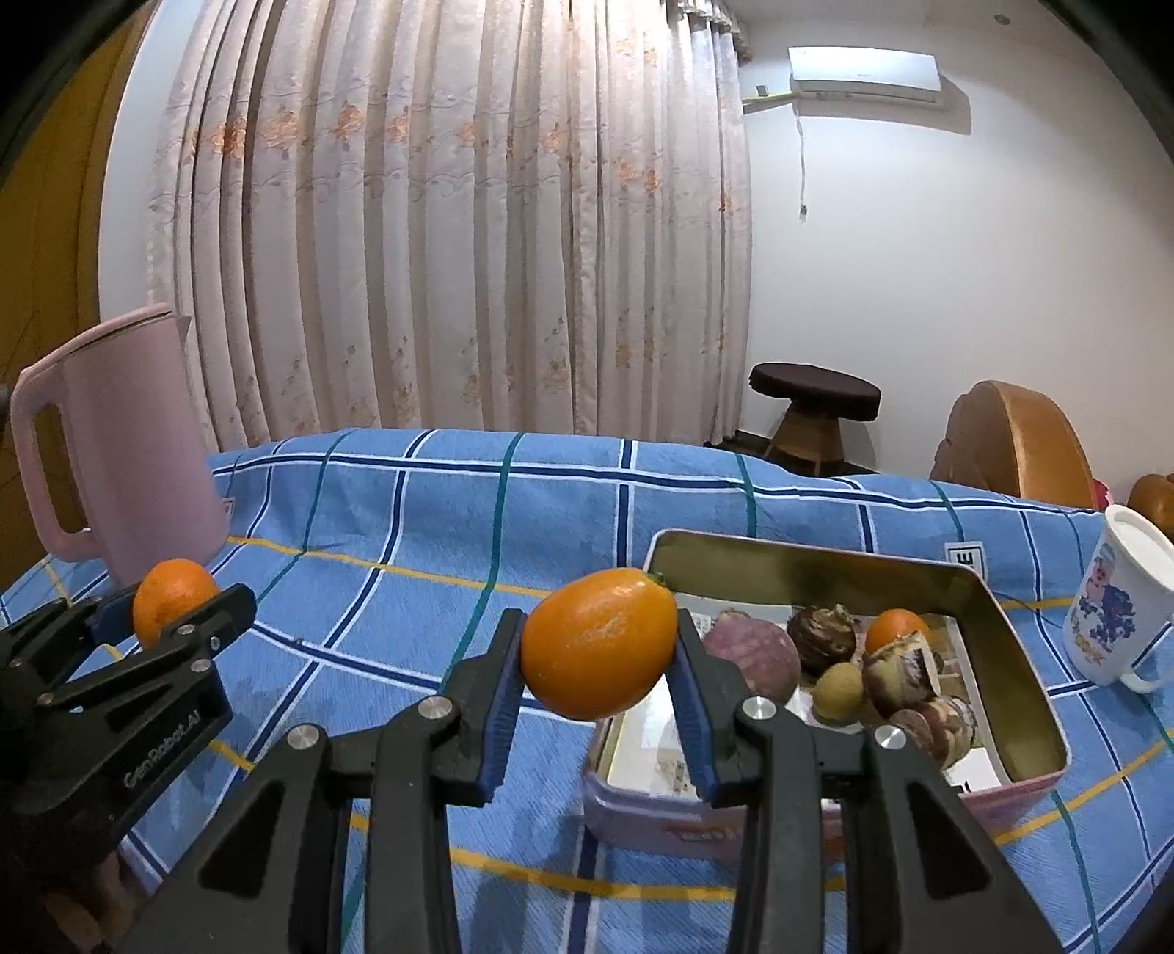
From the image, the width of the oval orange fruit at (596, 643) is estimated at 3.8 centimeters.
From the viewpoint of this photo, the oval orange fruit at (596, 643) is 9.1 centimeters away.
